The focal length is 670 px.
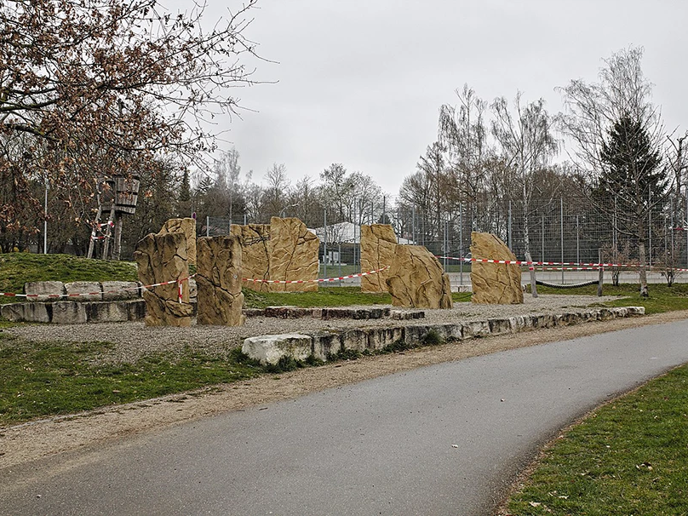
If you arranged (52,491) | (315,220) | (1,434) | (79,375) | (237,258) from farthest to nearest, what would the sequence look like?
(315,220) > (237,258) > (79,375) > (1,434) > (52,491)

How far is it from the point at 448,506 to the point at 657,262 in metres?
26.4

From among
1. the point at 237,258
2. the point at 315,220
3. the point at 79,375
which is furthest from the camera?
the point at 315,220

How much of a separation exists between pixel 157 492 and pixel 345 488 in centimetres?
119

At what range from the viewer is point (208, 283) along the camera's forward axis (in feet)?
41.2

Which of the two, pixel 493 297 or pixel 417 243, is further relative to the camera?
pixel 417 243

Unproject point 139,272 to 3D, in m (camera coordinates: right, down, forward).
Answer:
(-3.78, 0.28, 12.38)

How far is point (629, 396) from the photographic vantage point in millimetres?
7063

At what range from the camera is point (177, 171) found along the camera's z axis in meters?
8.62

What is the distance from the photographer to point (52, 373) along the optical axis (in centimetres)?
824

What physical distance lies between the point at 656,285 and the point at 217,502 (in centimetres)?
2686

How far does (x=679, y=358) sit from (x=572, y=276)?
20.3m

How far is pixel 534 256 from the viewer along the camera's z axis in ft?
94.7

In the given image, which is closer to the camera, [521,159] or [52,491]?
[52,491]

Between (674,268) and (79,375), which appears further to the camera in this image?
(674,268)

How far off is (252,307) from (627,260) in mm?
17924

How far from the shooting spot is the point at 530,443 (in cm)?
545

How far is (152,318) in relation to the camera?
40.3 feet

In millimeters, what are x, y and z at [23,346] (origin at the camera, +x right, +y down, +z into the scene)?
(-4652, 1291, 9751)

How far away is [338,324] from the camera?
12.9 metres

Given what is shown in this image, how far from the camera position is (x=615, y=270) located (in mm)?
27496

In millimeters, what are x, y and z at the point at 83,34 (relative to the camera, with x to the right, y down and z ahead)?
(-2970, -2544, 7640)

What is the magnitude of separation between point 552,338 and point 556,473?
8.54 metres
